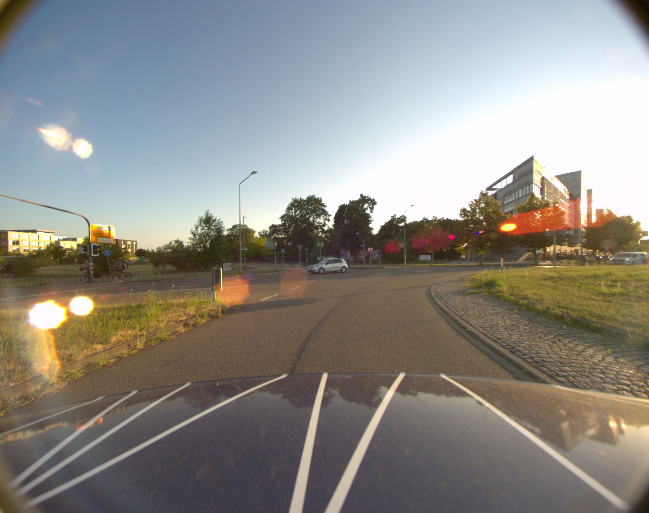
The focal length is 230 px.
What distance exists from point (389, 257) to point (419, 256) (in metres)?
26.5

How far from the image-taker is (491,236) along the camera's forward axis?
39.0m

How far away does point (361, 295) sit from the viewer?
31.8ft

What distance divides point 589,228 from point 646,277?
63.1m

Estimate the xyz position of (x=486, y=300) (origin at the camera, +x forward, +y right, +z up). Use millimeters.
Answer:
(7396, 5200, -1349)

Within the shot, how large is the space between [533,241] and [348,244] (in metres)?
33.9

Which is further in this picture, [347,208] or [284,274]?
[347,208]

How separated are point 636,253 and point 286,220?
67.1m

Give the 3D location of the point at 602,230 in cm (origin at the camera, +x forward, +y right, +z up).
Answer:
(4977, 6049, 619)

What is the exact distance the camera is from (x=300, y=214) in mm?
63319

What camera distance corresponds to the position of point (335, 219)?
184ft

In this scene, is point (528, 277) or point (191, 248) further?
point (191, 248)

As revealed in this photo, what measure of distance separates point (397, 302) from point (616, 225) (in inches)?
3007

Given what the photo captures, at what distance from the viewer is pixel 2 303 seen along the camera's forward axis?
993 cm

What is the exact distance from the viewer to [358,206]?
167ft

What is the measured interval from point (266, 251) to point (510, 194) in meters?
83.5

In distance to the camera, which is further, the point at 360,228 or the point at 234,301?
the point at 360,228

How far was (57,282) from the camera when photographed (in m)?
19.3

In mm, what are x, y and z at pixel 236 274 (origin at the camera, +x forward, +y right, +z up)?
(23113, -9025, -1527)

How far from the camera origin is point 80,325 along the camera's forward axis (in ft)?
17.1

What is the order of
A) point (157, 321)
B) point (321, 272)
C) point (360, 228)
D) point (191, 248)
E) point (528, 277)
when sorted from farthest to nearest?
point (360, 228) → point (191, 248) → point (321, 272) → point (528, 277) → point (157, 321)

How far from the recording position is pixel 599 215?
52013mm

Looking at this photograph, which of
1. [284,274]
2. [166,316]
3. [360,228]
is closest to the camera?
[166,316]
